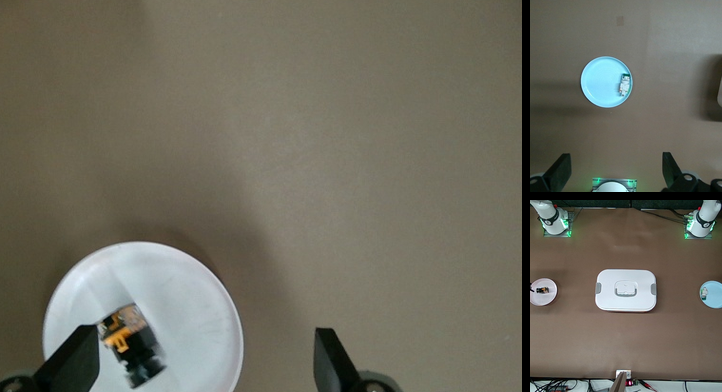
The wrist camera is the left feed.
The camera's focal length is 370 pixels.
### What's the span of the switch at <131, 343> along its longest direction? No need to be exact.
Roughly 6 cm.

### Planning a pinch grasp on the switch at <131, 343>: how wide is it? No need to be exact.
Roughly 4 cm.

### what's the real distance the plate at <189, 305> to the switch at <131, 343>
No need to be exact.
Roughly 6 cm.

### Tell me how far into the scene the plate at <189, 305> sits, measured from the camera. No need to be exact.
Roughly 35 cm.

